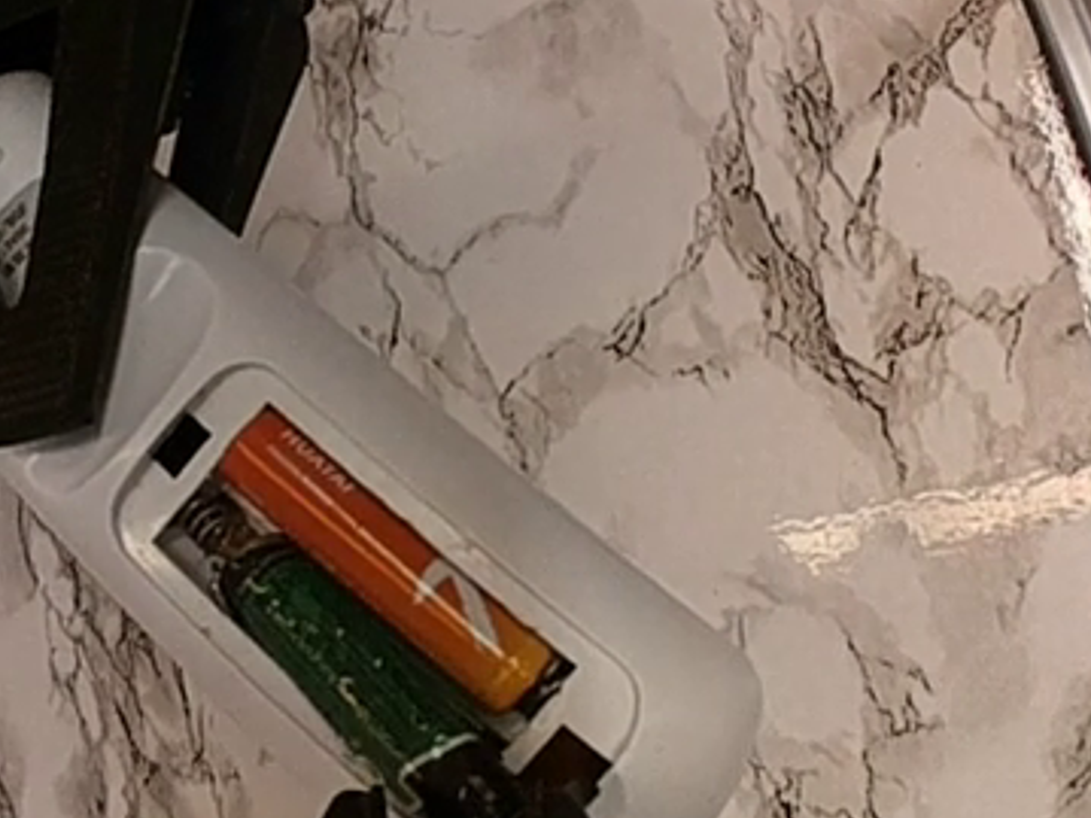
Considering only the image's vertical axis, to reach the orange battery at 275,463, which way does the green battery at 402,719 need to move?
up
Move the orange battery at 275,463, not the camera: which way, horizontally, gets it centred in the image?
right
